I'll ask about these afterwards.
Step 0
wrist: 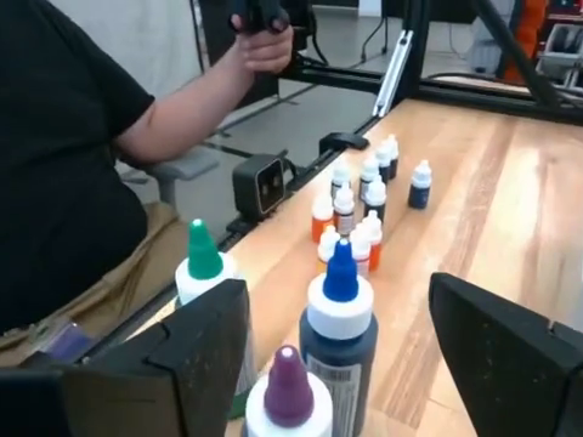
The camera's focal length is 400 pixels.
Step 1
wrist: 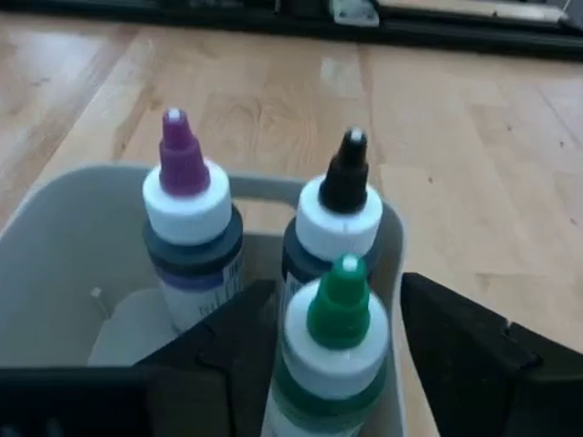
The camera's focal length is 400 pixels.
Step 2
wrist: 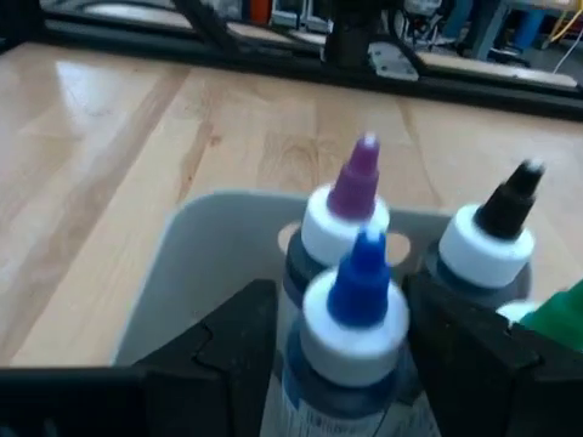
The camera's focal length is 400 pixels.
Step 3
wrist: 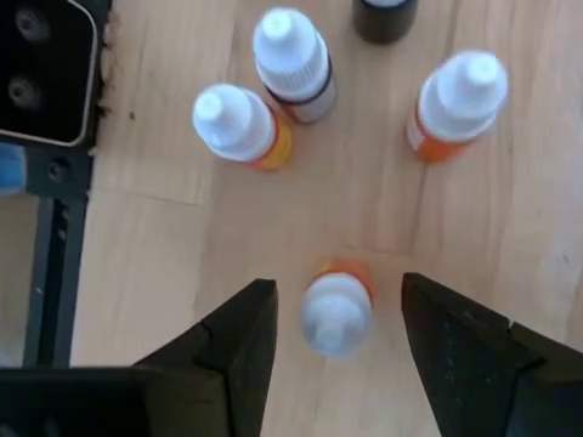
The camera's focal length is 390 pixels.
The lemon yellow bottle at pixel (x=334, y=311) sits 19 millimetres from the gripper's fingertips.
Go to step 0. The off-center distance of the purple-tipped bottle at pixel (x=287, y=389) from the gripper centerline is 15 millimetres to the left.
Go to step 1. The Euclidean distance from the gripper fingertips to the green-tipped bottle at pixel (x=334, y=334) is 21 millimetres.
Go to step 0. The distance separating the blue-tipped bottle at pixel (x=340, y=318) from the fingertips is 50 millimetres.
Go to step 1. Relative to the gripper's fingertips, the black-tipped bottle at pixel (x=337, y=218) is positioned 0 millimetres to the left, 15 millimetres up and 16 millimetres forward.
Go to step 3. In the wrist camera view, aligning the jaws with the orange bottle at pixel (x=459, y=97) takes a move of 20 millimetres to the right and 51 millimetres up.
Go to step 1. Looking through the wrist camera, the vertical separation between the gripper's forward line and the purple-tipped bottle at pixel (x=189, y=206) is 18 millimetres up.
